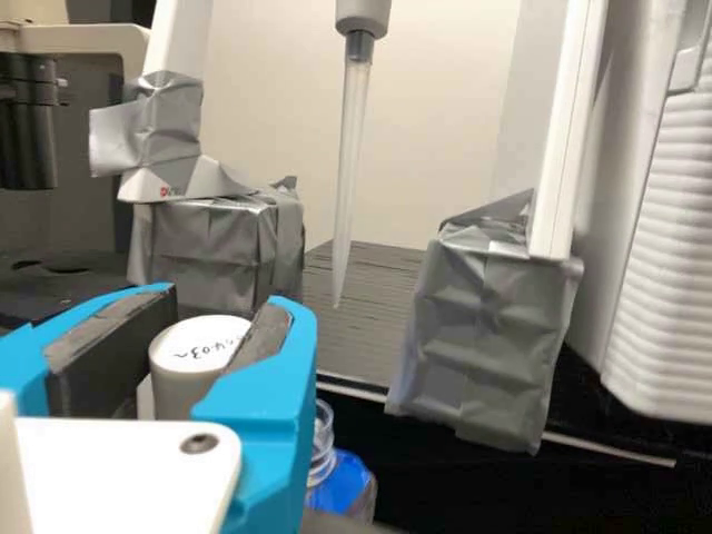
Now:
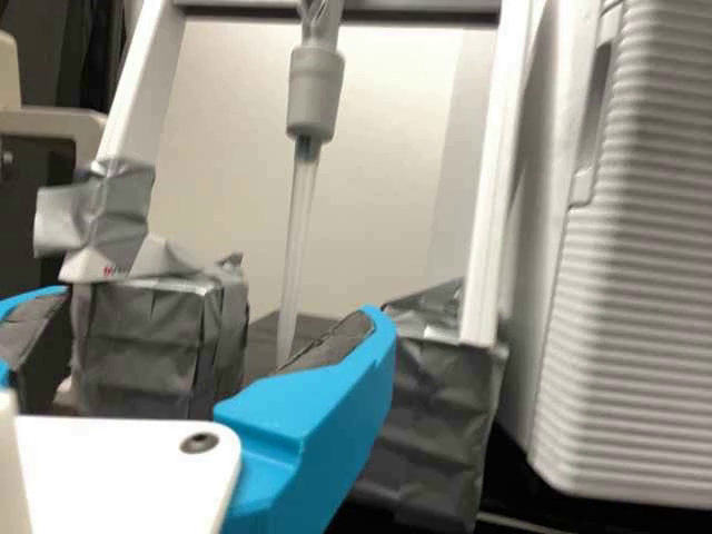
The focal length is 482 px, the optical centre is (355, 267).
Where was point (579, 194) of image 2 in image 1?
[681, 78]
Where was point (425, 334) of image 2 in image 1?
[490, 248]
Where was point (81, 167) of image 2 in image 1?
[129, 83]
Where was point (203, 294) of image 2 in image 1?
[257, 213]
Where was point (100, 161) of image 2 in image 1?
[147, 76]
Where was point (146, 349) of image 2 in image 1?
[206, 269]
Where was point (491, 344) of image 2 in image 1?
[564, 257]
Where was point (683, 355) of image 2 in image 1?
out of view
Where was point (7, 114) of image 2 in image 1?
[54, 32]
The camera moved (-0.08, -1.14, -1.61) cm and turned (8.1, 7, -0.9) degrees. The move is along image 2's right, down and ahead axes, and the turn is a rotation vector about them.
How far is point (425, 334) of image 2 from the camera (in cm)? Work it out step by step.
Match in image 1: (490, 248)
Lens distortion: small
Without the rotation = (490, 248) rotated by (-8.1, -7, 0.9) degrees = (428, 318)
Shift in y = 318 − 334 = -16 px
Pixels from centre = 318 − 267 = 51 px
Depth = (focal length × move down − pixels from centre × move ahead) ÷ shift = (482 × (-1.14) − 51 × (-1.61)) ÷ (-16) = (-549.48 − (-82.11)) ÷ (-16) = -467.37 ÷ (-16) = 29.2 cm
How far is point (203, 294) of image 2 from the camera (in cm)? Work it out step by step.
Match in image 1: (257, 213)
Lens distortion: small
Without the rotation = (257, 213) rotated by (-8.1, -7, 0.9) degrees = (195, 279)
Shift in y = 279 − 294 = -15 px
Pixels from centre = 279 − 267 = 12 px
Depth = (focal length × move down − pixels from centre × move ahead) ÷ shift = (482 × (-1.14) − 12 × (-1.61)) ÷ (-15) = (-549.48 − (-19.32)) ÷ (-15) = -530.16 ÷ (-15) = 35.3 cm
